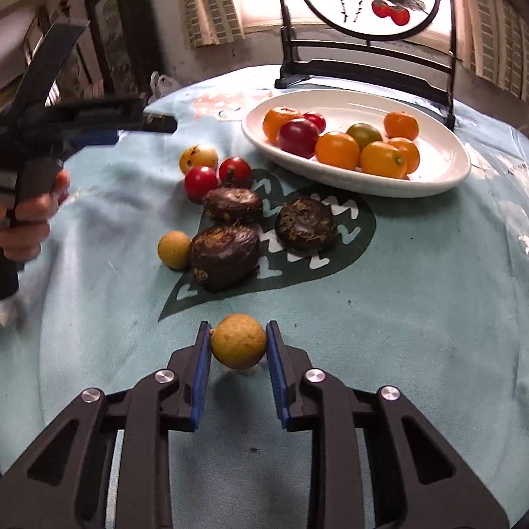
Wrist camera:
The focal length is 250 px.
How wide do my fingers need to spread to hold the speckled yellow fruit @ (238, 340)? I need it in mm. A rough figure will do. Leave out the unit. 25
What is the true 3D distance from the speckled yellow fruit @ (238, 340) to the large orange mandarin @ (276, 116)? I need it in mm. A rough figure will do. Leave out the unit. 215
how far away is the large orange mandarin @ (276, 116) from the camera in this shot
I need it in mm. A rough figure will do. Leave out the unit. 215
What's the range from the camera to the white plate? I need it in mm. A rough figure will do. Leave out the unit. 184
